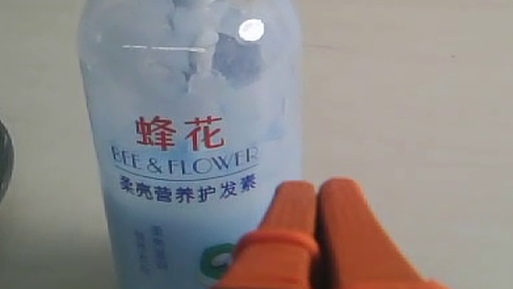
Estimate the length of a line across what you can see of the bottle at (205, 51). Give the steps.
Real size ≈ 8.5 cm
Edge pixels: (80, 58), (299, 47)
Size in pixels = √((299 − 80)² + (58 − 47)²) = 219 px
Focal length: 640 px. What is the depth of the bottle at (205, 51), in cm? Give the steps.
Distance from the camera = focal length × real size / size in pixels = 640 × 8.5 / 219 = 24.8 cm
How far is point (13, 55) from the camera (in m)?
0.57
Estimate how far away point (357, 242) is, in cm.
9.2
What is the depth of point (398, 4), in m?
0.66
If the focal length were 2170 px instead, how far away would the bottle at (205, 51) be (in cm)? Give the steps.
Distance from the camera = focal length × real size / size in pixels = 2170 × 8.5 / 219 = 84.2 cm
